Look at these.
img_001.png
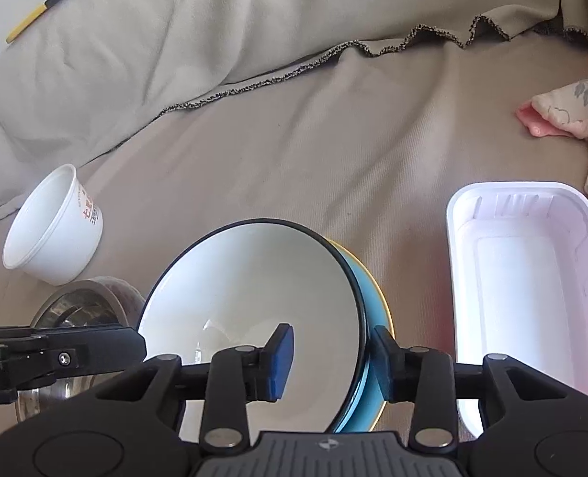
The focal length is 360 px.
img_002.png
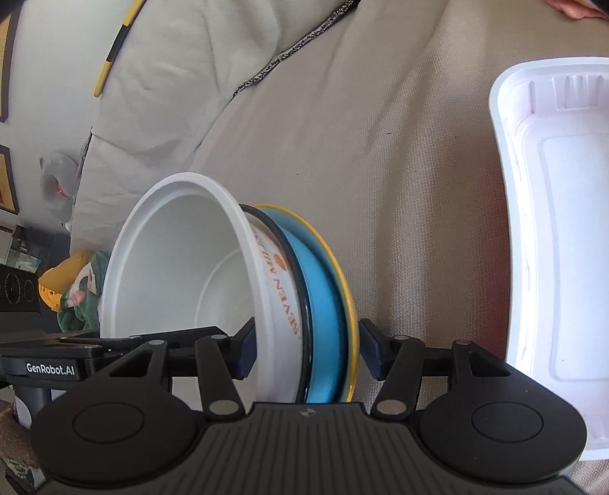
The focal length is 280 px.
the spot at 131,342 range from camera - 11.0 cm.
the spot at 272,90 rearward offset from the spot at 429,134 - 19.3 cm.
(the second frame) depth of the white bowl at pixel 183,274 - 15.5 cm.
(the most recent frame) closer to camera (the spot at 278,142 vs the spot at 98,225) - The spot at 278,142.
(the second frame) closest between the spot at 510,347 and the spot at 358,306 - The spot at 510,347.
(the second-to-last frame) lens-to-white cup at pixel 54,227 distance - 30.8 cm.
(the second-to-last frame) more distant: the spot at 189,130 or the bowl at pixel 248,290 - The spot at 189,130.
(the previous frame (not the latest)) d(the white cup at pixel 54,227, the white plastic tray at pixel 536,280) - 43.2 cm.
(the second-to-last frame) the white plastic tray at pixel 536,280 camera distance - 20.9 cm.
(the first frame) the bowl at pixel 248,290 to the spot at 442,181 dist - 19.0 cm.
